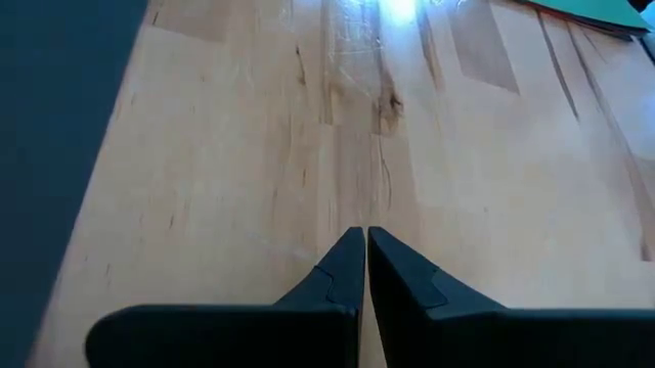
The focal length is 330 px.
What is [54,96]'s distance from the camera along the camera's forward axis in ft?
0.36

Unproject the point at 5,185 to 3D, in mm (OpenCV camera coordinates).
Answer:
(-93, -1, 94)

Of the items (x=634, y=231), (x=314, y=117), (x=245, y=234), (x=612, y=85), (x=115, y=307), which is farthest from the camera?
(x=612, y=85)

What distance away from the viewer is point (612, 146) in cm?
21.4

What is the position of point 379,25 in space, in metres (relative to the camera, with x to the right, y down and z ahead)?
(0.028, -0.093, 0.188)

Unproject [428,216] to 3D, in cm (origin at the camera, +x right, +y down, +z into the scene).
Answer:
(4.1, 1.2, 14.1)

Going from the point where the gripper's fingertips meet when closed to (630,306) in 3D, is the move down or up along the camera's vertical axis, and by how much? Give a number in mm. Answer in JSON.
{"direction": "down", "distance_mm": 38}

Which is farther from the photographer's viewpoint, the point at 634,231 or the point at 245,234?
the point at 634,231

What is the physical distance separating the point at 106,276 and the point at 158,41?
0.09 m

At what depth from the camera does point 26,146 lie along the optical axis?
3.95 inches

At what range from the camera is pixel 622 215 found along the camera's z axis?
0.19 metres

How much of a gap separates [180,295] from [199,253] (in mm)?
14

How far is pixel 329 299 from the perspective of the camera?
62 millimetres

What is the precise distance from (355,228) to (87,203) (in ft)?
0.27

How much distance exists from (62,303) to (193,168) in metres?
0.05

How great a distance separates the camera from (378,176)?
141 millimetres

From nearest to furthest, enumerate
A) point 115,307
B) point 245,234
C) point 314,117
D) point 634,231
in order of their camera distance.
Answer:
point 115,307 → point 245,234 → point 314,117 → point 634,231

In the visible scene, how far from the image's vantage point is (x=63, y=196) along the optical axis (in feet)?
0.32

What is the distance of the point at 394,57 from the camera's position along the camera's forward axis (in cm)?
17.9

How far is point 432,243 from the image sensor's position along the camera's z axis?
13.5 cm

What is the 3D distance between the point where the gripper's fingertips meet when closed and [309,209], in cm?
2.5

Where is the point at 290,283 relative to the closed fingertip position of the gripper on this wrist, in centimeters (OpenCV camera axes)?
(-2.3, 1.3, 0.0)

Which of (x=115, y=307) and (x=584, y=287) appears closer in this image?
(x=115, y=307)

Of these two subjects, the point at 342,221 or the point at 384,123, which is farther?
the point at 384,123

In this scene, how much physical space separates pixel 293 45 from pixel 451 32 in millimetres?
113

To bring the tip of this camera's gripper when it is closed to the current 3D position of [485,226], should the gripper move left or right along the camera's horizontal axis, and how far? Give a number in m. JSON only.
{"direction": "right", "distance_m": 0.060}

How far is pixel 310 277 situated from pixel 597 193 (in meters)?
0.20
